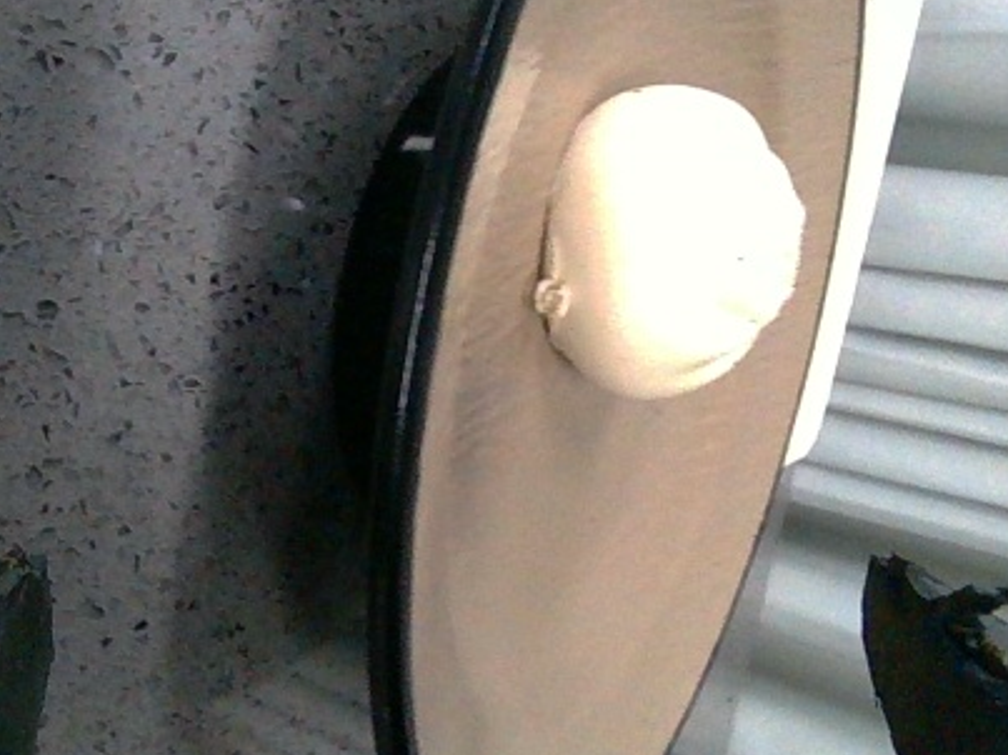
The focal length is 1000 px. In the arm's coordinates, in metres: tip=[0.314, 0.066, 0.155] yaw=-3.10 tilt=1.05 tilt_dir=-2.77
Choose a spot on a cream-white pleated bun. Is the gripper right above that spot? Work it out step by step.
Cream-white pleated bun: pixel (674, 231)
Spot straight below the gripper: (364, 565)
Error right in the image: about 0.084 m
Error up in the image: about 0.029 m
Image right, in the arm's axes = (cos(yaw), sin(yaw)) = (cos(-3.10), sin(-3.10)) = (-0.999, -0.042)
Image up, in the arm's axes = (-sin(yaw), cos(yaw)) = (0.042, -0.999)
Move = error right * image right + error up * image up = 0.084 * (-0.999, -0.042) + 0.029 * (0.042, -0.999) = (-0.083, -0.032) m
New position = tip + move = (0.314, 0.066) + (-0.083, -0.032) = (0.231, 0.034) m
Distance to move = sqrt((-0.083)^2 + (-0.032)^2) = 0.089 m
Lined up (within 0.02 m)? 0.089 >= 0.02, so no
